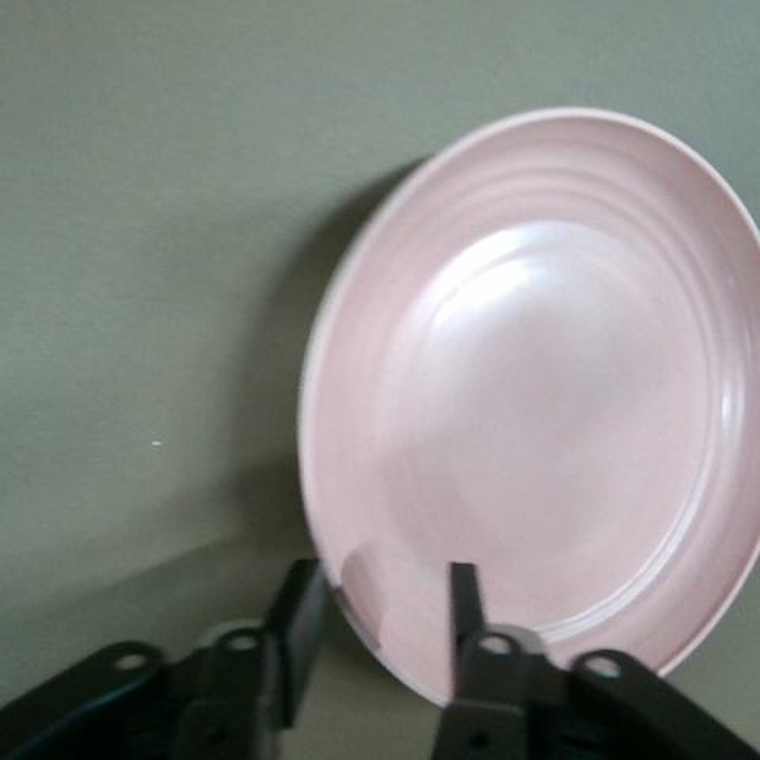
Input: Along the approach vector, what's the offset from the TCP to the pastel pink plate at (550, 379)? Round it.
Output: 0.06 meters
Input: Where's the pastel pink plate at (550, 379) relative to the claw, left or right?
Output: Right
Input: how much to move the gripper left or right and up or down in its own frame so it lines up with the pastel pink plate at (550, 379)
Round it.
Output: 0.06 meters right, 0.06 meters up
